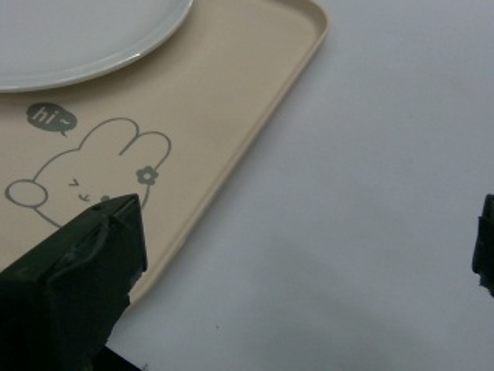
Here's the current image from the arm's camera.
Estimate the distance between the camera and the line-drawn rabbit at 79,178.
7.0 inches.

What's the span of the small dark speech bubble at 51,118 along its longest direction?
1.2 inches.

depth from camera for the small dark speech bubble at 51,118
7.7 inches.

